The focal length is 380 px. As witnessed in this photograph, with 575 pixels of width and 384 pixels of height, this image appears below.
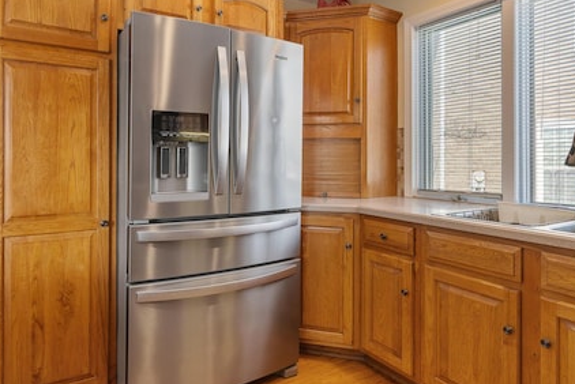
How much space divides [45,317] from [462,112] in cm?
257

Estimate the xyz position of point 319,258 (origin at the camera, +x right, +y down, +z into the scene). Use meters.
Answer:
(0.17, 0.38, 2.33)

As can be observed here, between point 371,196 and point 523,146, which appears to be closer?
point 523,146

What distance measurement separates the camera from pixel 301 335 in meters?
2.40

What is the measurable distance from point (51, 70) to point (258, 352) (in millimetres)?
1662

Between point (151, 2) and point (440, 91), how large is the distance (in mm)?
1935

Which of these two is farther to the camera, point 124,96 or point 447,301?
point 447,301

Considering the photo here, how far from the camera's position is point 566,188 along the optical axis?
2127mm

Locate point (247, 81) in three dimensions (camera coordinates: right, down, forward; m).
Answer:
(-0.20, -0.54, 1.81)

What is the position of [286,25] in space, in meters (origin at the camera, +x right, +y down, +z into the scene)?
(-0.01, -1.15, 2.56)

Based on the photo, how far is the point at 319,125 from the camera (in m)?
2.65

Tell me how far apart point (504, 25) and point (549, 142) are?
698 mm

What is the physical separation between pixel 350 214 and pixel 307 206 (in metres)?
0.25

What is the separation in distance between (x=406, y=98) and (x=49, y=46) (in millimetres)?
2252

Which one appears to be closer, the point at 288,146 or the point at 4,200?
the point at 4,200

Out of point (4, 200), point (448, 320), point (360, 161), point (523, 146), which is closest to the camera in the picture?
point (4, 200)

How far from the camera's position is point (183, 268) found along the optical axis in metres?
1.73

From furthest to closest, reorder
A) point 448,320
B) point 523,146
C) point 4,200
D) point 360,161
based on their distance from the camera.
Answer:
point 360,161
point 523,146
point 448,320
point 4,200

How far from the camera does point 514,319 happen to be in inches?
64.6

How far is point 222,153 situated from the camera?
1738 millimetres

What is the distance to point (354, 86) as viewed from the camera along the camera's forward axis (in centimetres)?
259

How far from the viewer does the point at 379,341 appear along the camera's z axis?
7.30ft

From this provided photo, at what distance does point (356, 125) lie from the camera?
2636 mm
